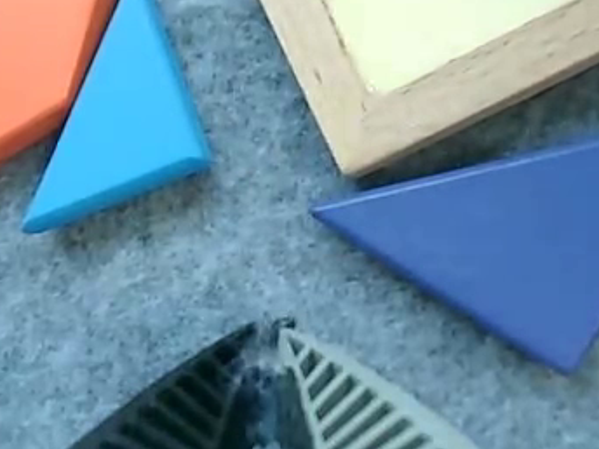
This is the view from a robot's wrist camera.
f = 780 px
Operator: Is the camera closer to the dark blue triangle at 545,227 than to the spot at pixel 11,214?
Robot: Yes.
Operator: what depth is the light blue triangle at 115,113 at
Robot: 133mm from the camera.
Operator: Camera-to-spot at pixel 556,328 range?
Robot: It's roughly 118mm from the lens.
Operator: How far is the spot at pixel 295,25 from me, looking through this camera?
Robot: Roughly 127mm.
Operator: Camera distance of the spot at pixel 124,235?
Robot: The spot at pixel 124,235 sits about 140mm away.
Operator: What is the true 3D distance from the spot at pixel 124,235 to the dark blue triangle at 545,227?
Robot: I get 72mm.
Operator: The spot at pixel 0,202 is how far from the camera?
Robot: The depth is 145mm.
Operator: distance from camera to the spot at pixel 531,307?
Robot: It's roughly 118mm from the lens.
